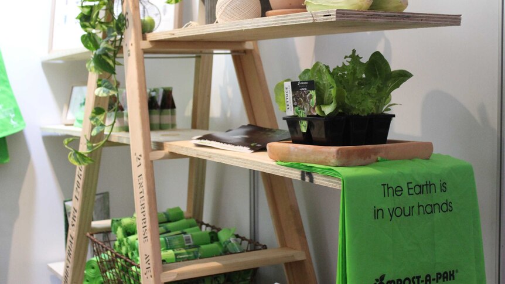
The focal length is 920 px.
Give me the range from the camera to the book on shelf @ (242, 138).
About 2.659 meters from the camera.
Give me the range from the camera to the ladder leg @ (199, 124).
About 3.546 meters from the camera.
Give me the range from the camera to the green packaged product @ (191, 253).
About 3.058 meters from the camera.
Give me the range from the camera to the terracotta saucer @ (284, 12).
About 2.379 meters from the camera.
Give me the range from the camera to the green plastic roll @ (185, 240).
About 3.140 meters from the camera.
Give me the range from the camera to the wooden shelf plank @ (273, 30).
About 2.433 meters from the camera.
